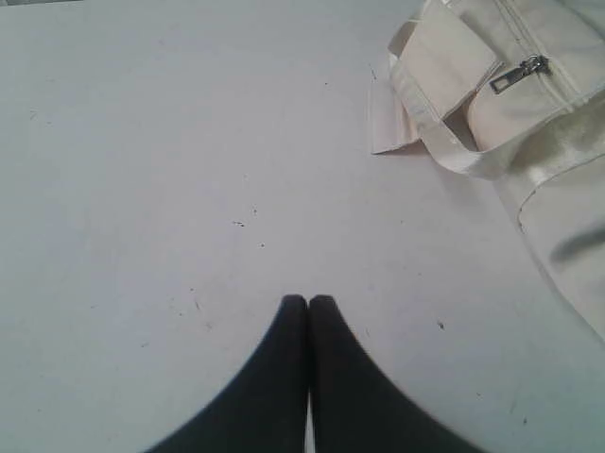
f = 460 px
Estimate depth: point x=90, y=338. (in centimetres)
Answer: 27.5 centimetres
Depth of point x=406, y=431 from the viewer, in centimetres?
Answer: 6.3 centimetres
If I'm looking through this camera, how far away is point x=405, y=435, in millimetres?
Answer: 62 millimetres
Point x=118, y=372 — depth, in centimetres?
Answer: 26.0 centimetres
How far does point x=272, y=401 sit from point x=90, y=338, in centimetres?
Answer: 24.1 centimetres
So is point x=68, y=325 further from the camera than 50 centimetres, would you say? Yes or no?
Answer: no
